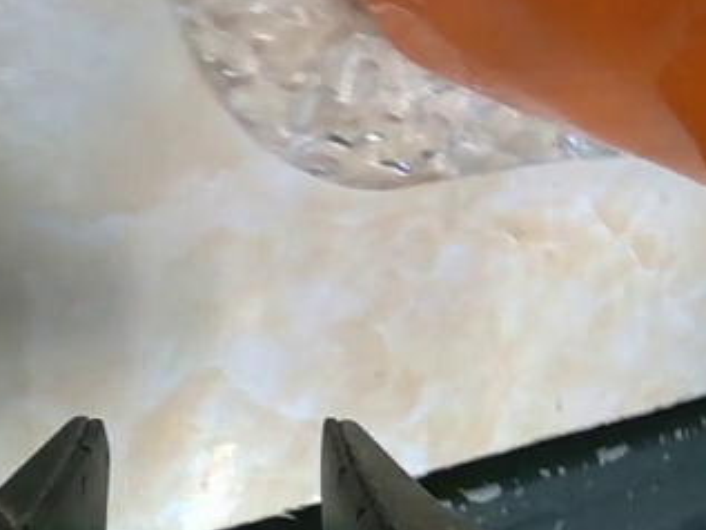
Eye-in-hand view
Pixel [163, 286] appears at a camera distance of 0.165 m.
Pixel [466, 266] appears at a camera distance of 0.226 m.
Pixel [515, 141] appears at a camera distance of 0.219 m.
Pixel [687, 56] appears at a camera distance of 0.114 m.
